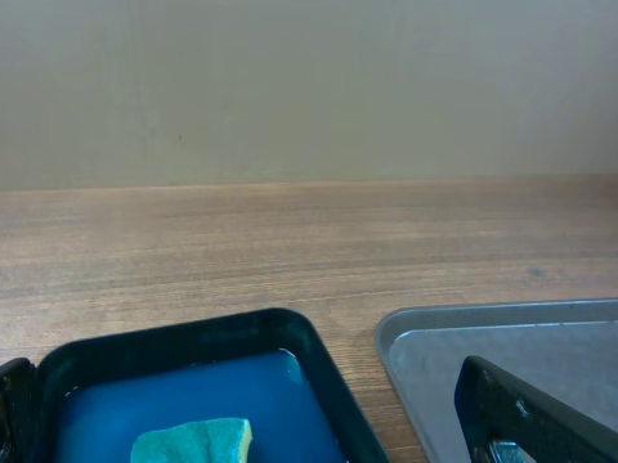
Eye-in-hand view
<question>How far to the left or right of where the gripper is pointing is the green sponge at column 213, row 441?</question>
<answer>Left by 2.0 centimeters.</answer>
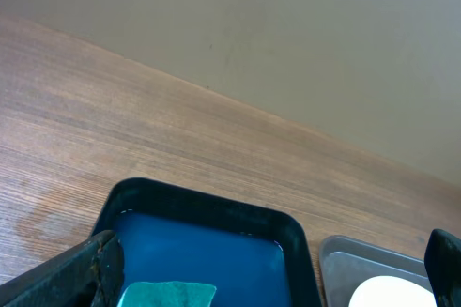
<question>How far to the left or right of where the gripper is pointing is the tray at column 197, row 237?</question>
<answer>Left by 7.6 centimeters.</answer>
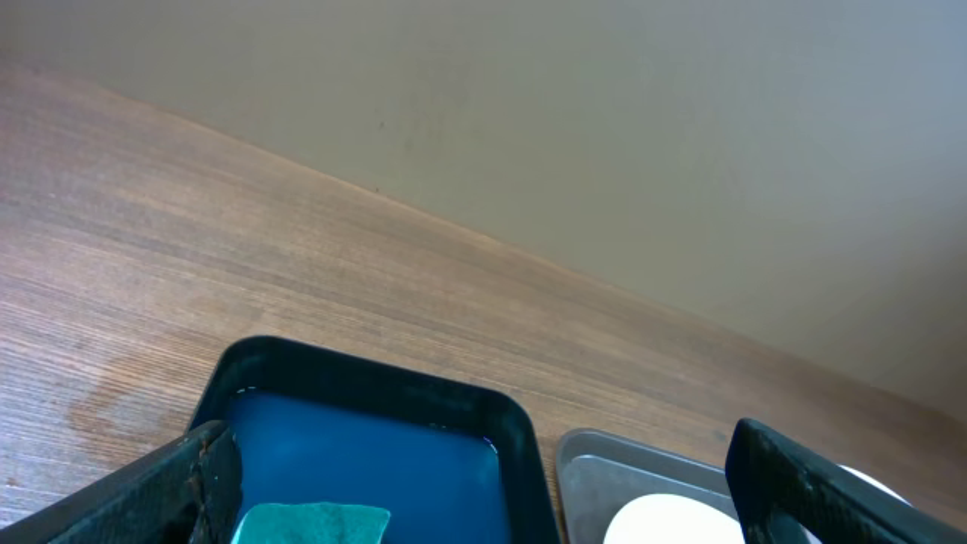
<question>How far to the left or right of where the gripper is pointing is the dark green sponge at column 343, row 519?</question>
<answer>Left by 6.3 centimeters.</answer>
